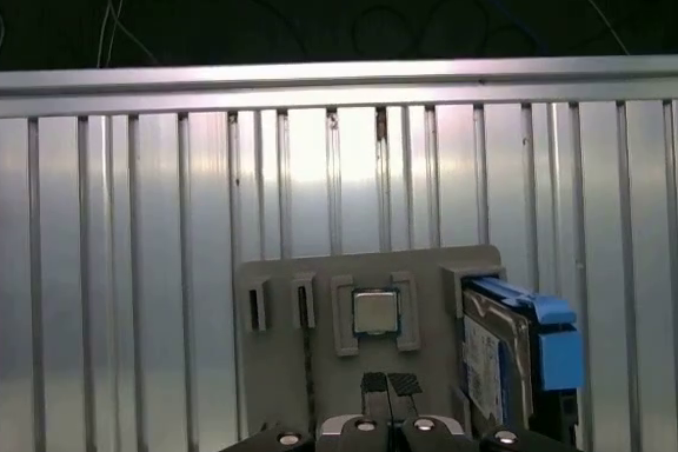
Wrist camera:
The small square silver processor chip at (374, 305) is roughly 3.4 centimetres across.
